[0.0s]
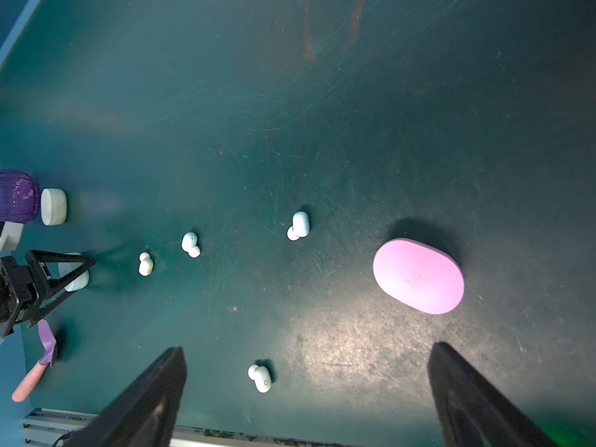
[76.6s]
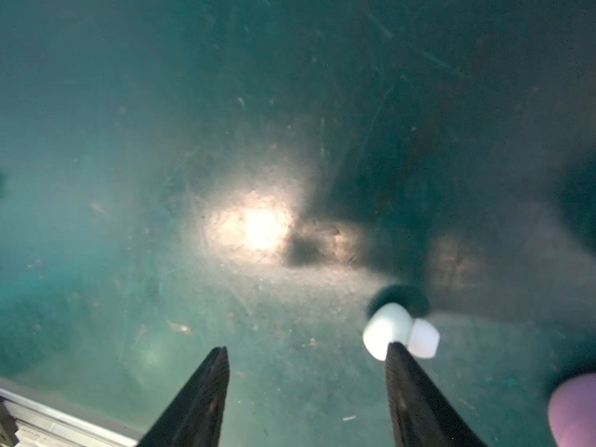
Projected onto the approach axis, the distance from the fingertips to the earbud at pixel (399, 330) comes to 0.8 centimeters.
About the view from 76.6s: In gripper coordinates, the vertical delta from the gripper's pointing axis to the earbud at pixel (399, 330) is 0.7 centimeters up.
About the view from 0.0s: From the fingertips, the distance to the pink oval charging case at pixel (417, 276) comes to 11.7 centimeters.
